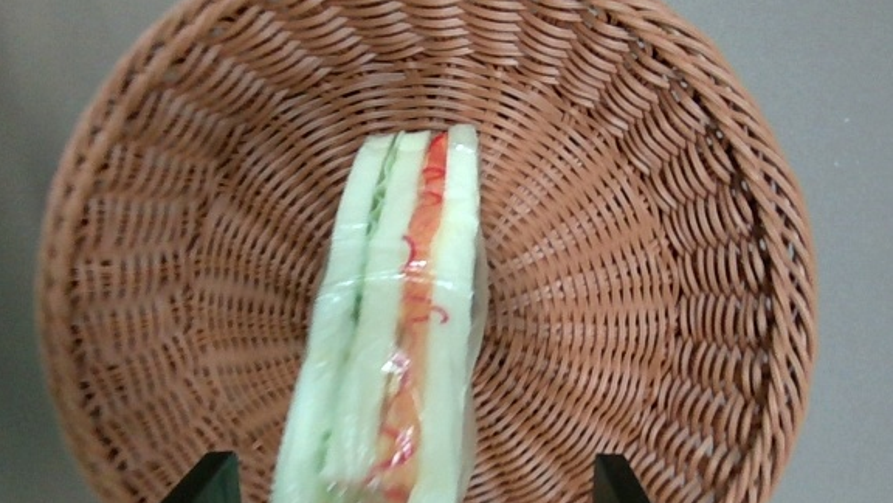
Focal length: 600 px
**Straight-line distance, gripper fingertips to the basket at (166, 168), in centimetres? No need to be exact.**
17 cm.

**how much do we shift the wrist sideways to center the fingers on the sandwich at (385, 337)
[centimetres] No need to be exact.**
1 cm left, approximately.

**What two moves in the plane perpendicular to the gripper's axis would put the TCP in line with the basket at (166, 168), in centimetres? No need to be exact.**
Move the gripper 11 cm left and 8 cm up.

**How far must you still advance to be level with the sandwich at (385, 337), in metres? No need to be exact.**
0.02 m ahead.

